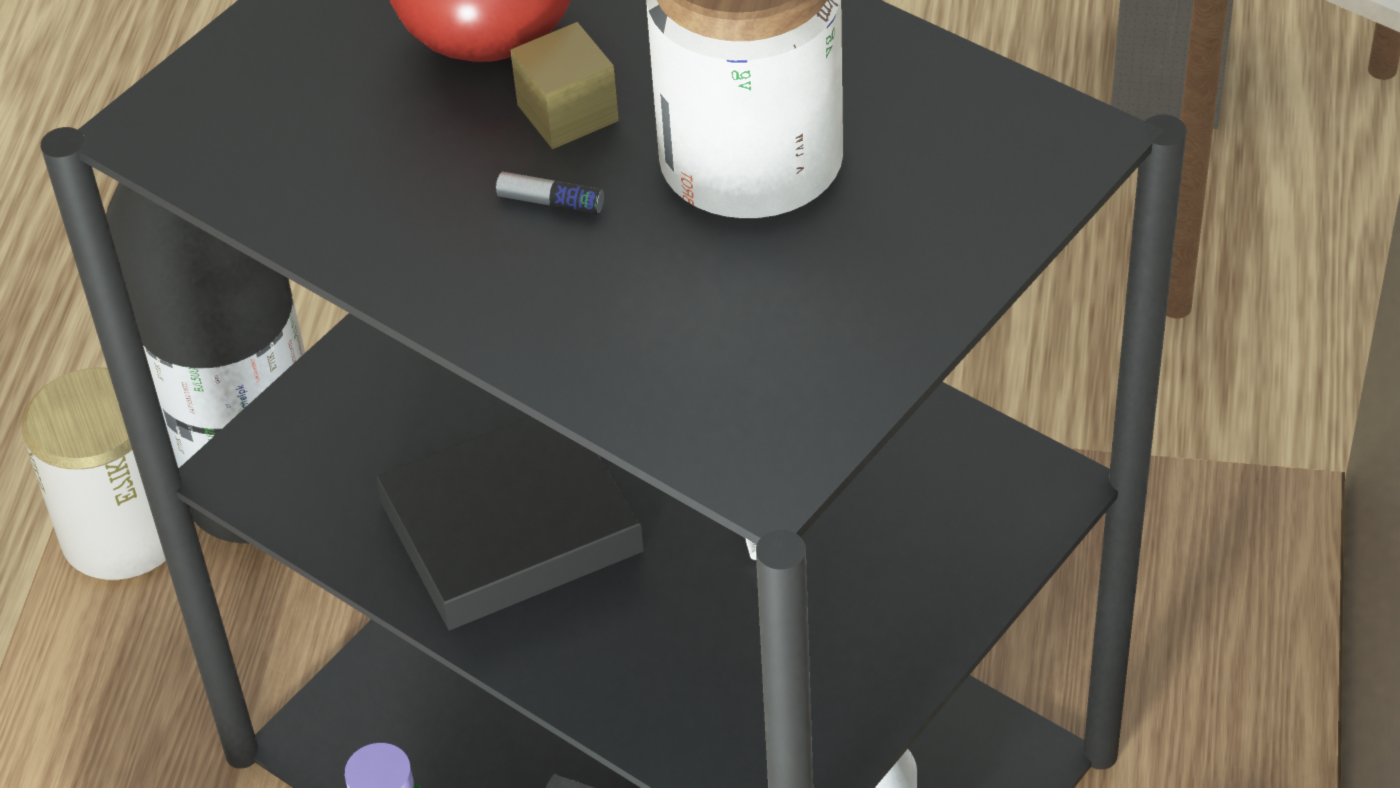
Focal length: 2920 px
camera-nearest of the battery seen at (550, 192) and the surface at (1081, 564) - the battery seen at (550, 192)
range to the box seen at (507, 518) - 4.5 feet
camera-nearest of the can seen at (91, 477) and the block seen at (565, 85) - the block
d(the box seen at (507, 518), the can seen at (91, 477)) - 1.1 feet
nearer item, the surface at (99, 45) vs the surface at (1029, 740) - the surface at (1029, 740)
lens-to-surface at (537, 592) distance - 4.5 feet
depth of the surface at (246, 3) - 4.3 feet
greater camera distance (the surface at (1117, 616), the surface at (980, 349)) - the surface at (980, 349)
